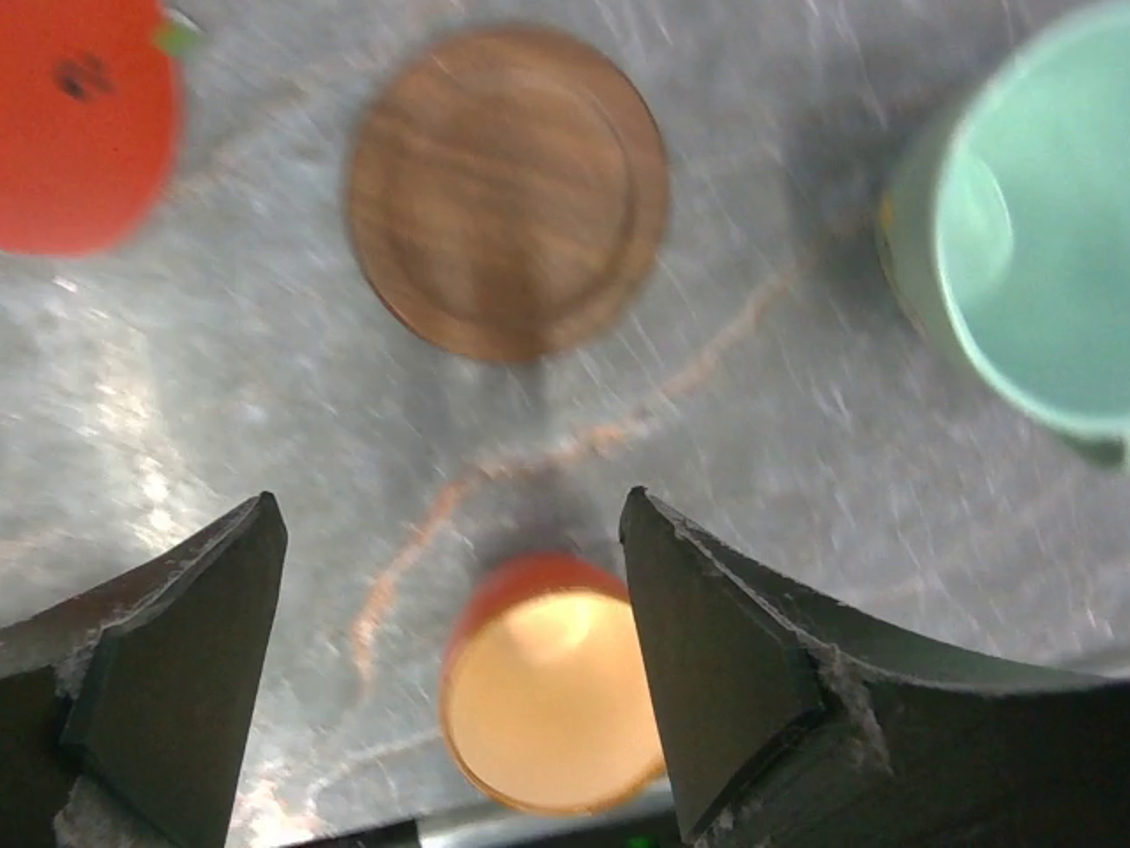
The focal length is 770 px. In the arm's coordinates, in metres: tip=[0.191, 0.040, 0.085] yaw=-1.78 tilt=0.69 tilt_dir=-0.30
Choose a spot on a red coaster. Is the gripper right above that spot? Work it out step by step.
Red coaster: at (25, 115)
Going straight down, the gripper lands at: (435, 429)
Error right in the image ≈ -0.107 m
Error up in the image ≈ 0.087 m
Image right, in the arm's axes = (cos(yaw), sin(yaw)) = (cos(-1.78), sin(-1.78)) = (-0.208, -0.978)
Image up, in the arm's axes = (-sin(yaw), cos(yaw)) = (0.978, -0.208)
Move = error right * image right + error up * image up = -0.107 * (-0.208, -0.978) + 0.087 * (0.978, -0.208) = (0.107, 0.087) m
Target = tip + move = (0.191, 0.040) + (0.107, 0.087) = (0.298, 0.127) m
Length of the move = sqrt(0.107^2 + 0.087^2) = 0.138 m
Lined up (within 0.02 m)? 0.138 >= 0.02, so no
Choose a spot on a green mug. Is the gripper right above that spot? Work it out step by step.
Green mug: at (1067, 230)
Going straight down, the gripper lands at: (435, 429)
Error right in the image ≈ 0.183 m
Error up in the image ≈ 0.058 m
Image right, in the arm's axes = (cos(yaw), sin(yaw)) = (cos(-1.78), sin(-1.78)) = (-0.208, -0.978)
Image up, in the arm's axes = (-sin(yaw), cos(yaw)) = (0.978, -0.208)
Move = error right * image right + error up * image up = 0.183 * (-0.208, -0.978) + 0.058 * (0.978, -0.208) = (0.019, -0.191) m
Target = tip + move = (0.191, 0.040) + (0.019, -0.191) = (0.210, -0.151) m
Length of the move = sqrt(0.019^2 + (-0.191)^2) = 0.192 m
Lined up (within 0.02 m)? 0.192 >= 0.02, so no
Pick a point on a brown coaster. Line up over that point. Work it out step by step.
Brown coaster: at (507, 186)
Going straight down, the gripper lands at: (435, 429)
Error right in the image ≈ 0.020 m
Error up in the image ≈ 0.069 m
Image right, in the arm's axes = (cos(yaw), sin(yaw)) = (cos(-1.78), sin(-1.78)) = (-0.208, -0.978)
Image up, in the arm's axes = (-sin(yaw), cos(yaw)) = (0.978, -0.208)
Move = error right * image right + error up * image up = 0.020 * (-0.208, -0.978) + 0.069 * (0.978, -0.208) = (0.063, -0.034) m
Target = tip + move = (0.191, 0.040) + (0.063, -0.034) = (0.254, 0.006) m
Length of the move = sqrt(0.063^2 + (-0.034)^2) = 0.072 m
Lined up before moving (within 0.02 m)? 0.072 >= 0.02, so no
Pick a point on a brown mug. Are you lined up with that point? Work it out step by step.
Brown mug: at (555, 698)
Going straight down, the gripper lands at: (435, 429)
Error right in the image ≈ 0.033 m
Error up in the image ≈ -0.075 m
Image right, in the arm's axes = (cos(yaw), sin(yaw)) = (cos(-1.78), sin(-1.78)) = (-0.208, -0.978)
Image up, in the arm's axes = (-sin(yaw), cos(yaw)) = (0.978, -0.208)
Move = error right * image right + error up * image up = 0.033 * (-0.208, -0.978) + (-0.075) * (0.978, -0.208) = (-0.080, -0.017) m
Target = tip + move = (0.191, 0.040) + (-0.080, -0.017) = (0.111, 0.023) m
Length of the move = sqrt((-0.080)^2 + (-0.017)^2) = 0.082 m
Lined up (within 0.02 m)? 0.082 >= 0.02, so no
